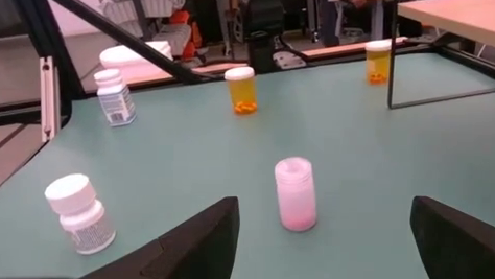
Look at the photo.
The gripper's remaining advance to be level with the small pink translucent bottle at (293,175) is 6.2 in.
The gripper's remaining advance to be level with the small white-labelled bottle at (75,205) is 5.9 in.
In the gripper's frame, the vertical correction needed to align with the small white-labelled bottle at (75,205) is 3.4 in down.
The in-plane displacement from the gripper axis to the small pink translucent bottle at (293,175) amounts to 0.4 in left and 2.4 in down.
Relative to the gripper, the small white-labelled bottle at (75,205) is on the left.
